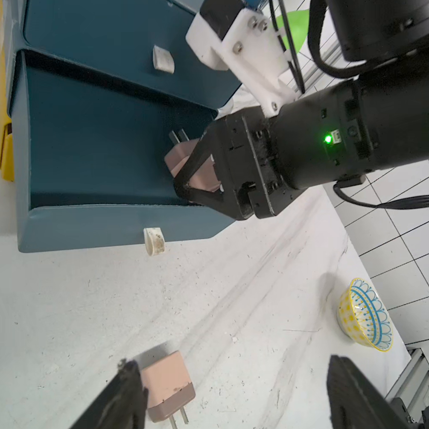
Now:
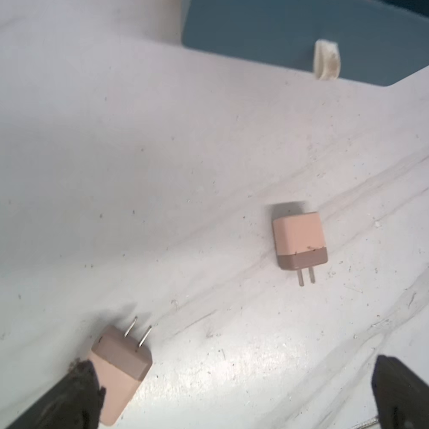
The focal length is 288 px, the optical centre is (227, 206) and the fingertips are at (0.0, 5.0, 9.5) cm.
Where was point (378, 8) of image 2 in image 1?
[178, 208]
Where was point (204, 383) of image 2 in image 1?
out of view
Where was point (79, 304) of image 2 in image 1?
out of view
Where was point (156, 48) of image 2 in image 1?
out of view
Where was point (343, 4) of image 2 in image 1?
[156, 210]
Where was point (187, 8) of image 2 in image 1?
[22, 232]
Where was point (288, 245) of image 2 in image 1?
[154, 396]
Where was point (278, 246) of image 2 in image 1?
[147, 399]
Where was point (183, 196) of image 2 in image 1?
[35, 382]
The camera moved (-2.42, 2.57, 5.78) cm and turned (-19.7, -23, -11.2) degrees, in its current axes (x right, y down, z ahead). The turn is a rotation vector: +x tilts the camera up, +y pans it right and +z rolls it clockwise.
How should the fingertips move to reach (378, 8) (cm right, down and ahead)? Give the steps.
Match in image 1: (178, 208)
Lens distortion: small, but non-square pixels can throw off triangulation
Estimated depth ≈ 15.9 cm
Right of the camera ≈ 8.3 cm
Down from the camera ≈ -10.3 cm
Offset = (right, down, depth) − fingertips = (8.3, -10.3, 15.9) − (0.0, 5.0, 9.5) = (8.3, -15.3, 6.4) cm
Is that point where the fingertips would close? no
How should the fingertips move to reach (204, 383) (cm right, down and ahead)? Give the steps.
Match in image 1: out of view, so can't triangulate
Estimated depth ≈ 24.0 cm
Right of the camera ≈ -1.9 cm
Down from the camera ≈ 13.8 cm
Offset = (right, down, depth) − fingertips = (-1.9, 13.8, 24.0) − (0.0, 5.0, 9.5) = (-1.9, 8.8, 14.5) cm
Is that point where the fingertips would close? no
